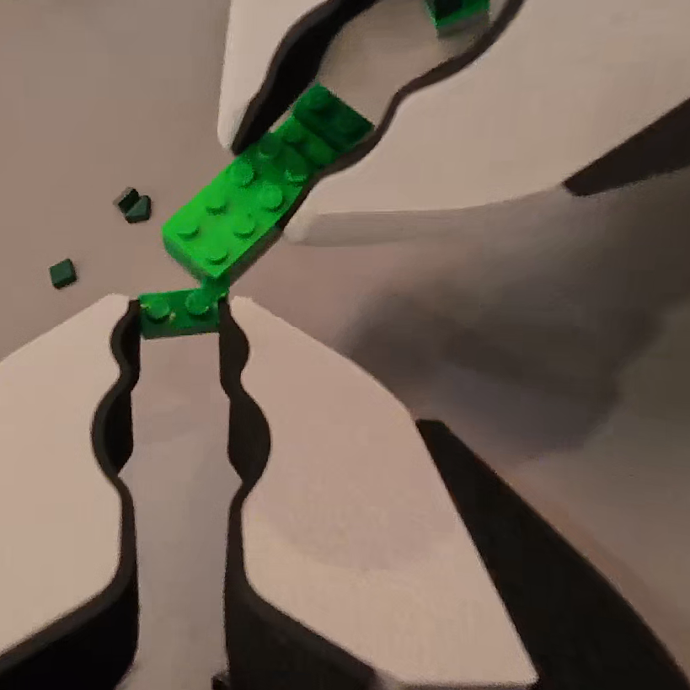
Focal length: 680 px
far object the spot at (x=608, y=550) vs the spot at (x=556, y=566): the spot at (x=608, y=550)
camera depth of the spot at (x=0, y=246): 22 cm
depth reading for the spot at (x=585, y=109): 10 cm
the spot at (x=184, y=119) depth value: 23 cm
front-most of the spot at (x=29, y=369), the spot at (x=66, y=52): the spot at (x=29, y=369)
distance between the spot at (x=556, y=566) and the spot at (x=29, y=369): 7 cm
